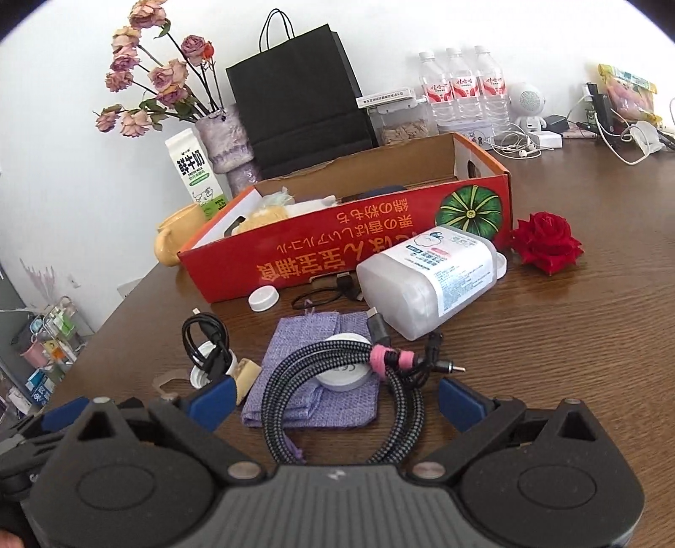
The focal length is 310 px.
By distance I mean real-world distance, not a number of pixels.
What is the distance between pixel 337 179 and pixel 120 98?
2.724 feet

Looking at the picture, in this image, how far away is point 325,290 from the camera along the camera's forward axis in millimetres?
287

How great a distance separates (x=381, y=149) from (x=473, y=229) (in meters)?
0.24

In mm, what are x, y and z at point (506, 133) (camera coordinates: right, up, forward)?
(357, 364, 525)

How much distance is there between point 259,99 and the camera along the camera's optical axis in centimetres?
54.6

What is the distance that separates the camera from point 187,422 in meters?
0.07

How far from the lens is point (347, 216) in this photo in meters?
0.25

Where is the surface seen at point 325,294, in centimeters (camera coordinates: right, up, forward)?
(-1.2, 0.9, 28.2)

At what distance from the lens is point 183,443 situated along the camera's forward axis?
63 mm

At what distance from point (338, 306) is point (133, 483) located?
0.23 metres

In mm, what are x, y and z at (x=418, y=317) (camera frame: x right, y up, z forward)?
(48, -8, 185)

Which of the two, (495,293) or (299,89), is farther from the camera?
(299,89)

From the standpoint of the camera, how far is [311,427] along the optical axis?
17.7 centimetres

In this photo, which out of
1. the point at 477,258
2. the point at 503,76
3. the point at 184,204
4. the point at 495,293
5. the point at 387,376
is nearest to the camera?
the point at 387,376

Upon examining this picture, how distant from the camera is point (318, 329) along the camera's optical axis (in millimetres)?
229

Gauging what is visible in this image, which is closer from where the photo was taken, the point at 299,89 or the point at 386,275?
the point at 386,275

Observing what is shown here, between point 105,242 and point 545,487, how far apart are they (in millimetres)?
1428

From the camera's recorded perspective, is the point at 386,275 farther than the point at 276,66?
No

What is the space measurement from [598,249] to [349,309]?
0.777 feet

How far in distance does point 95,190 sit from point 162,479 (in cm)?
129.4

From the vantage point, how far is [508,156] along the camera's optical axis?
45.3 centimetres

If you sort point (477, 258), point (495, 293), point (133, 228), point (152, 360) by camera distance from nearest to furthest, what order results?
point (477, 258) → point (495, 293) → point (152, 360) → point (133, 228)

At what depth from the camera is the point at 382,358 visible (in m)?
0.17
